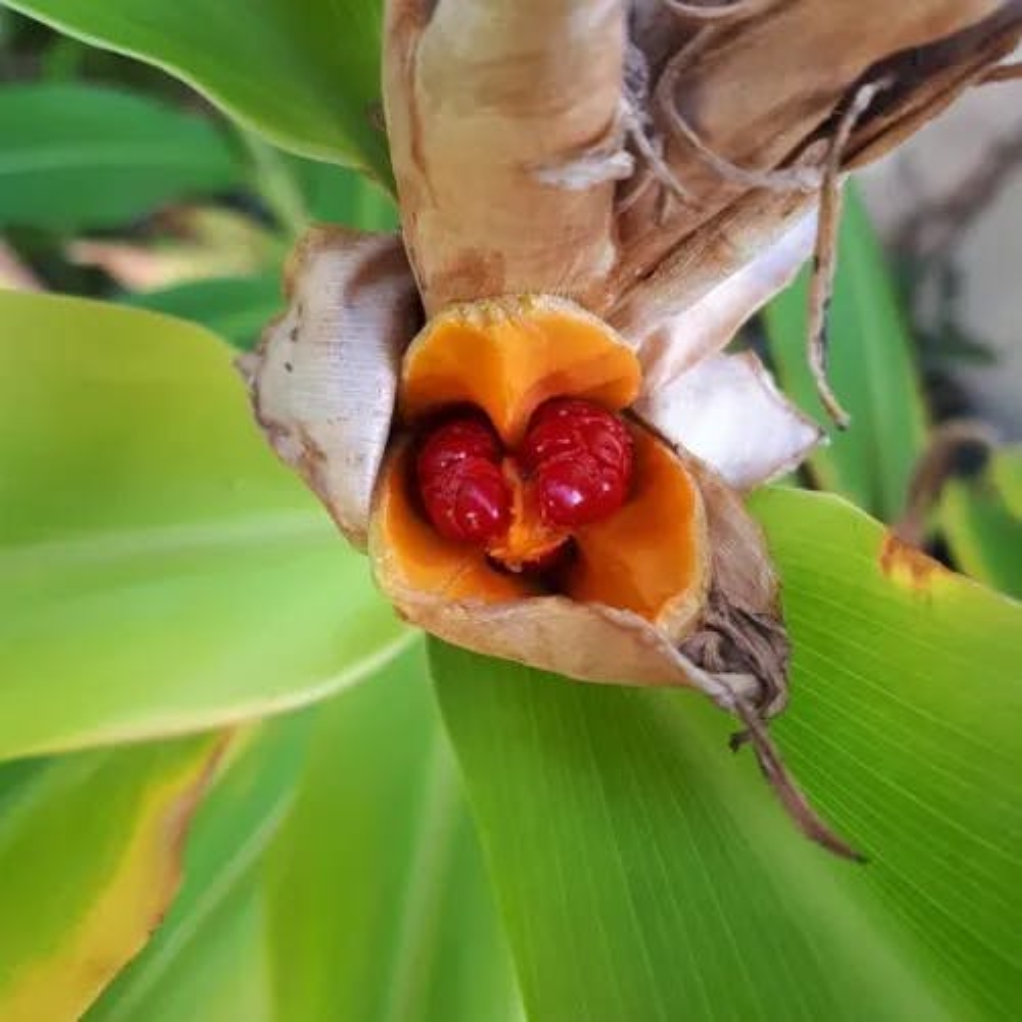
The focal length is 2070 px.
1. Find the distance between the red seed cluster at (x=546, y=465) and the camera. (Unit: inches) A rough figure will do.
7 in
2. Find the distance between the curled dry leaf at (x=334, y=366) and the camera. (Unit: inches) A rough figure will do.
6 in
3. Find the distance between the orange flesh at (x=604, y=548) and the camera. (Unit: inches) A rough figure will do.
7 in
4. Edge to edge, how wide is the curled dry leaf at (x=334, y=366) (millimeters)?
12 mm
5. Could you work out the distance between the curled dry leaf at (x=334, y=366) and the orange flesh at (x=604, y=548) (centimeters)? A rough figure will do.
3 cm
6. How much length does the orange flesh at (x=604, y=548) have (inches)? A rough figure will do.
1 in
